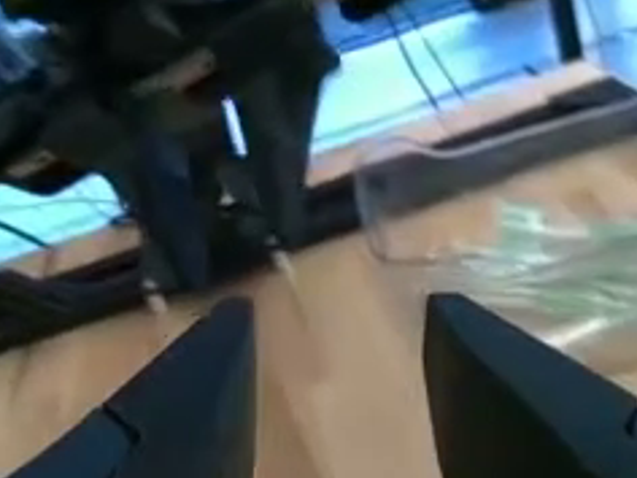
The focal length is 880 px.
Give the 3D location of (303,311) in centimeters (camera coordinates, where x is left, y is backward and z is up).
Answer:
(1.2, -64.7, -5.2)

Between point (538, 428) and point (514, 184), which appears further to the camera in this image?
point (514, 184)

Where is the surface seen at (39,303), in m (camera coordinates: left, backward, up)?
(0.230, -0.712, -0.053)

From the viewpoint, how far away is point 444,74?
3274mm

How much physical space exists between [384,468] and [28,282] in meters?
0.364

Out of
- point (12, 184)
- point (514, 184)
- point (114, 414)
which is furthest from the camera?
point (514, 184)

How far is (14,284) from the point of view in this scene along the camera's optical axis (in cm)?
70.5

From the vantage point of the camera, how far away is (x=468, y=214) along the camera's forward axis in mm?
691

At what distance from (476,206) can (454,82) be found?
2551mm

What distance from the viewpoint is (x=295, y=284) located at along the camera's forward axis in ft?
2.233

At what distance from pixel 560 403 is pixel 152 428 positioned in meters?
0.034

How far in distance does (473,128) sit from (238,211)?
0.232m

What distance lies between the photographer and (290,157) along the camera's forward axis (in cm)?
30.2

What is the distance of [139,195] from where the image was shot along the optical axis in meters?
0.307

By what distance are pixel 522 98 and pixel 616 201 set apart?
8.07 inches

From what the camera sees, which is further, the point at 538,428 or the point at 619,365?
the point at 619,365

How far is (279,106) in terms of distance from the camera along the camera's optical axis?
0.302m

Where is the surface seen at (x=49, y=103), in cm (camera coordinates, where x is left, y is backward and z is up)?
(9.8, -31.2, 5.0)

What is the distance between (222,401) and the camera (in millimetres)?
76

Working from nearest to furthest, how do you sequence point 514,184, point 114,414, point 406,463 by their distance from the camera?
point 114,414, point 406,463, point 514,184

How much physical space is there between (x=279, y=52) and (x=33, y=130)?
98 mm

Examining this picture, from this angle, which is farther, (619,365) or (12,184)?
(619,365)

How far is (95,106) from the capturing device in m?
0.304
